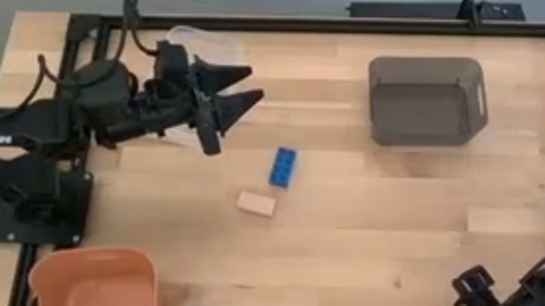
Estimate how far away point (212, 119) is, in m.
0.751
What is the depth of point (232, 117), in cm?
81.7
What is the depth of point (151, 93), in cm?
80.1
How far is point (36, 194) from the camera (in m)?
0.895
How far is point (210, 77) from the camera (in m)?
0.861
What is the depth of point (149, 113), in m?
0.793
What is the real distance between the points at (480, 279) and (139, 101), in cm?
51.5
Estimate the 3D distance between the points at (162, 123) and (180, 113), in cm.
2.6
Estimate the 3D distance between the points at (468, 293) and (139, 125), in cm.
49.0
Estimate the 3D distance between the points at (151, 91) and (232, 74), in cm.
11.6
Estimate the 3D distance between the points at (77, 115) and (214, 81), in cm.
18.7
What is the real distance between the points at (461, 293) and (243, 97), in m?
0.396
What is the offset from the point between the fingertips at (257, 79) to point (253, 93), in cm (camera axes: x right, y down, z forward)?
-0.2, 2.0, -3.2
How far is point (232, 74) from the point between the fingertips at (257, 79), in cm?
4.1
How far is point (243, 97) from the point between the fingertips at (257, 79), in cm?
4.8
